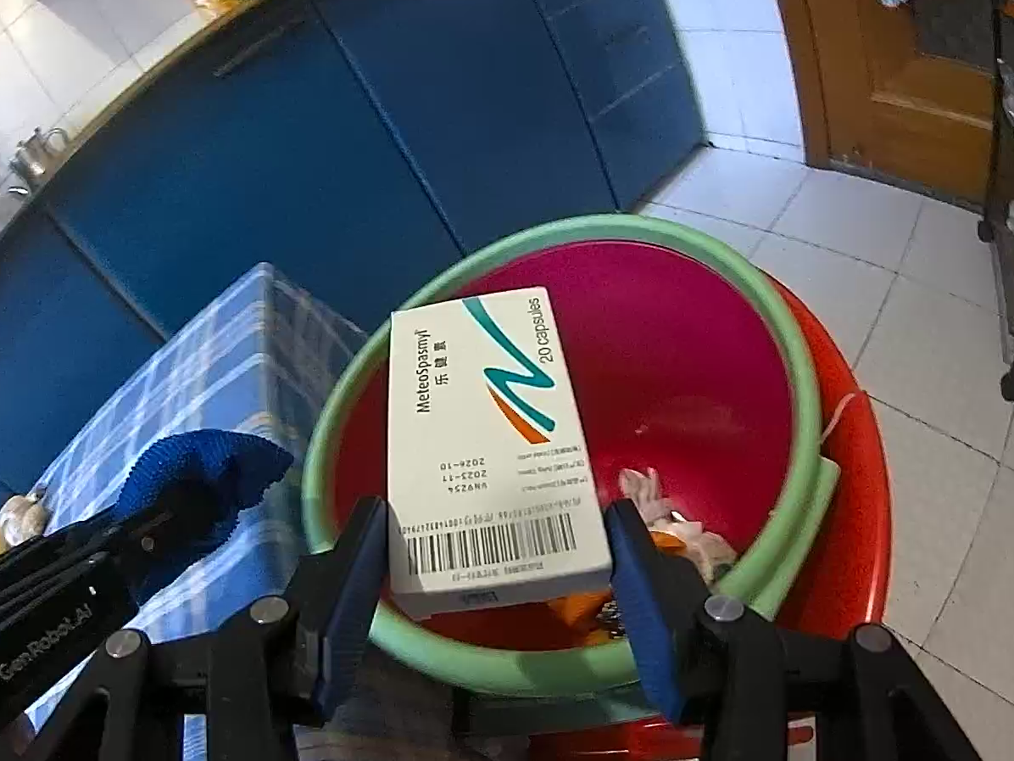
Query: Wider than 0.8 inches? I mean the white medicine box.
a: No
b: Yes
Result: b
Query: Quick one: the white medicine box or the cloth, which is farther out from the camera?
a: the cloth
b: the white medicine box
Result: a
